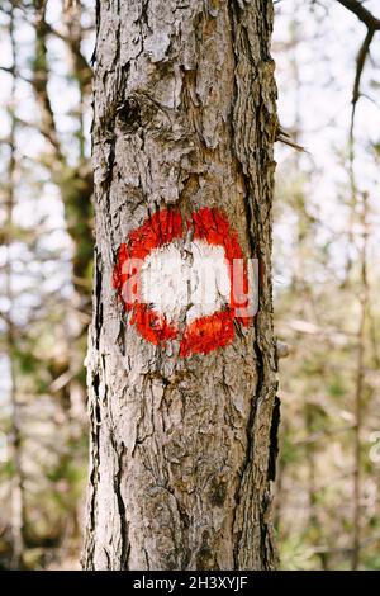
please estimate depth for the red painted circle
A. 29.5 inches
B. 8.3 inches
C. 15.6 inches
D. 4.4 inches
A.
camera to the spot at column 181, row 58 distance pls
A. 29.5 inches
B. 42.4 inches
A.
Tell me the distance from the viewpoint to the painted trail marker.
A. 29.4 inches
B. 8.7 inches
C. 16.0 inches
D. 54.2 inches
A.
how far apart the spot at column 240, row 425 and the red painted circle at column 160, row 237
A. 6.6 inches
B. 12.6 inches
A.
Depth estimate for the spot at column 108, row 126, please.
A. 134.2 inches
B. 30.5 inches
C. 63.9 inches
B.
